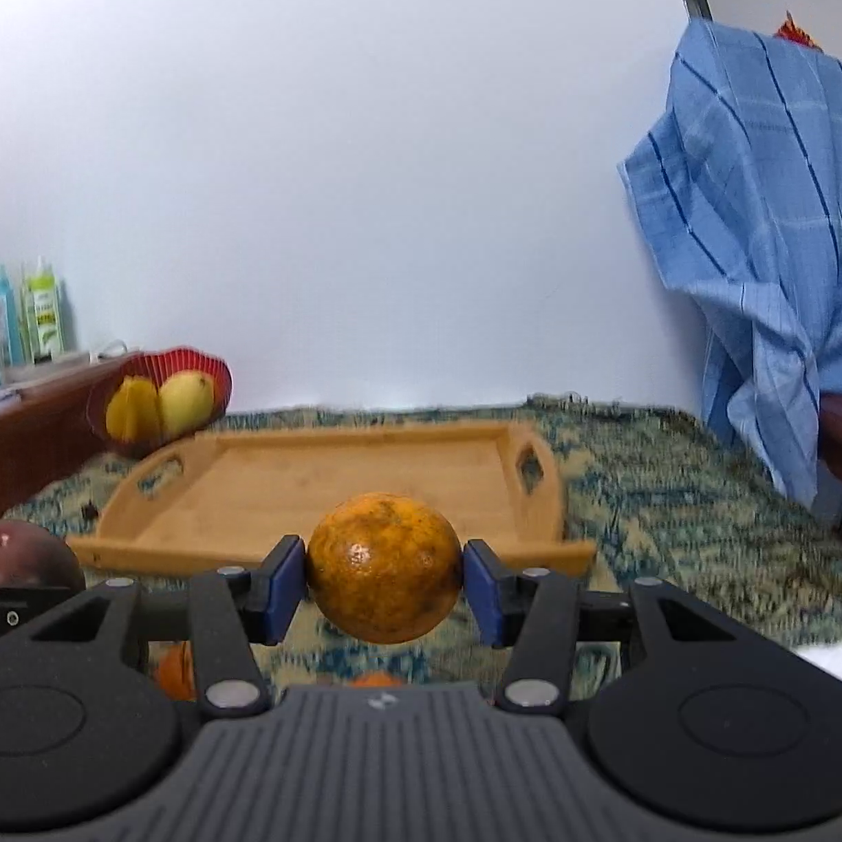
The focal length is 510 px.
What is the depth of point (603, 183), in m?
0.688
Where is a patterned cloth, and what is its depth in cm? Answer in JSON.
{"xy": [686, 511], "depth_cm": 36.2}
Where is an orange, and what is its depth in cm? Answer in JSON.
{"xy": [384, 557], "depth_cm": 12.5}
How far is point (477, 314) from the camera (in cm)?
78.0
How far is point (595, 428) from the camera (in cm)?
58.3
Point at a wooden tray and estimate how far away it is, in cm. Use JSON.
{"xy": [212, 501], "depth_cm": 43.2}
